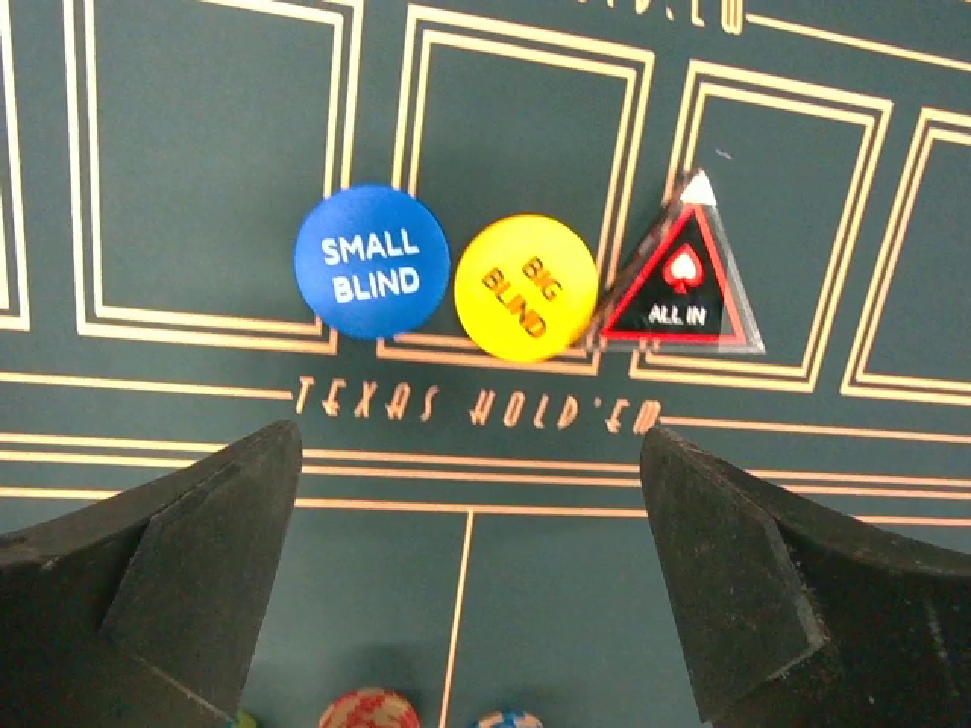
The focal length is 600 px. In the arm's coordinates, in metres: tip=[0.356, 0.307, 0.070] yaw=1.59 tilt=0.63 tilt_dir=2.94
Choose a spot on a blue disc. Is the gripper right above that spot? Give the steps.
Blue disc: at (372, 264)
Going straight down, the gripper lands at: (445, 373)
Offset right in the image ≈ -0.023 m
Offset up in the image ≈ 0.038 m
Image right, in the arm's axes = (cos(yaw), sin(yaw)) = (cos(1.59), sin(1.59)) = (-0.019, 1.000)
Image up, in the arm's axes = (-sin(yaw), cos(yaw)) = (-1.000, -0.019)
Move = offset right · image right + offset up · image up = -0.023 · (-0.019, 1.000) + 0.038 · (-1.000, -0.019) = (-0.038, -0.024) m
Target = tip + move = (0.356, 0.307) + (-0.038, -0.024) = (0.318, 0.283) m
Distance to move = √((-0.038)² + (-0.024)²) = 0.045 m
Lined up (within 0.02 m)? 0.045 ≥ 0.02, so no
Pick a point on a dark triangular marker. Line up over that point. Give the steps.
Dark triangular marker: at (675, 296)
Going straight down, the gripper lands at: (445, 373)
Offset right in the image ≈ 0.080 m
Offset up in the image ≈ 0.026 m
Image right, in the arm's axes = (cos(yaw), sin(yaw)) = (cos(1.59), sin(1.59)) = (-0.019, 1.000)
Image up, in the arm's axes = (-sin(yaw), cos(yaw)) = (-1.000, -0.019)
Move = offset right · image right + offset up · image up = 0.080 · (-0.019, 1.000) + 0.026 · (-1.000, -0.019) = (-0.028, 0.080) m
Target = tip + move = (0.356, 0.307) + (-0.028, 0.080) = (0.328, 0.387) m
Distance to move = √((-0.028)² + 0.080²) = 0.085 m
Lined up already (within 0.02 m)? 0.085 ≥ 0.02, so no
